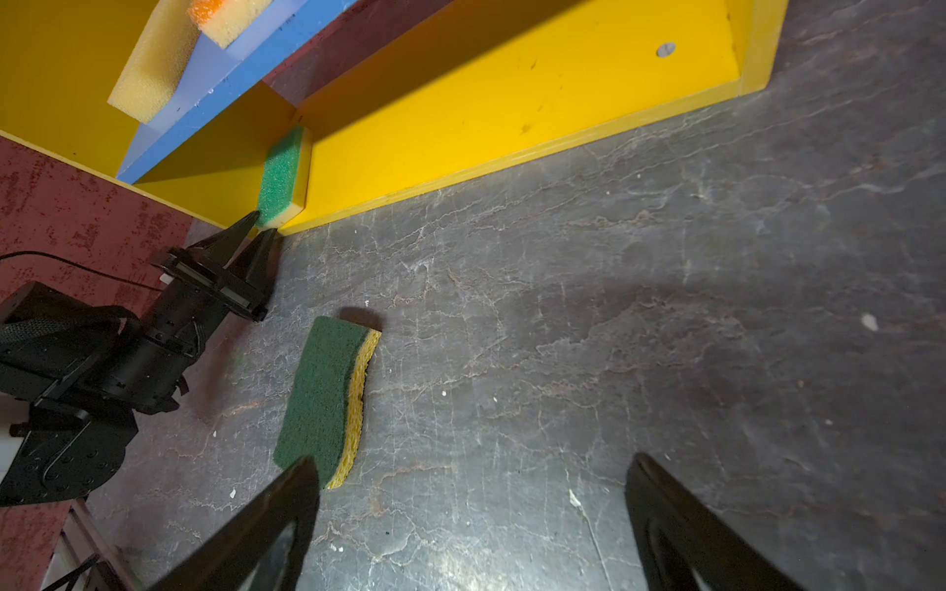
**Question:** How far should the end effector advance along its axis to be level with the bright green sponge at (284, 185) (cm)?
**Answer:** 32.3

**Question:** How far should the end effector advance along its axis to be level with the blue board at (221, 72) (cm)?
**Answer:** 17.5

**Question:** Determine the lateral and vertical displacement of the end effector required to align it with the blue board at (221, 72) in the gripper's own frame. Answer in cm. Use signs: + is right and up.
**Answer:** -15.3, 10.8

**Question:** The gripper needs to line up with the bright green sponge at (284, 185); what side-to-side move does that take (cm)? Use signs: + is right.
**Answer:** -21.1

